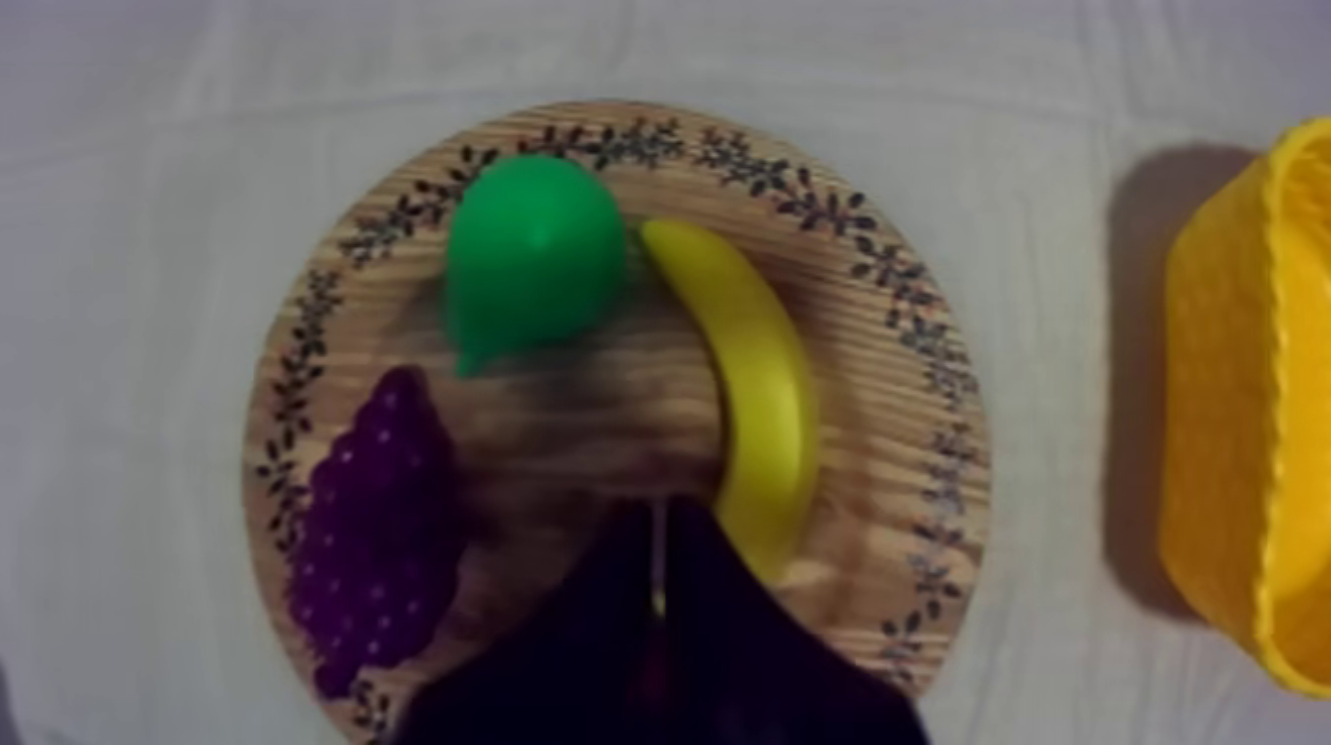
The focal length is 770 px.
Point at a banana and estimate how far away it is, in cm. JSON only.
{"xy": [763, 407], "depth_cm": 26.0}
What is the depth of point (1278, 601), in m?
0.285
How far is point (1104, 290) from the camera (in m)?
0.299
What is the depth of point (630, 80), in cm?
30.4
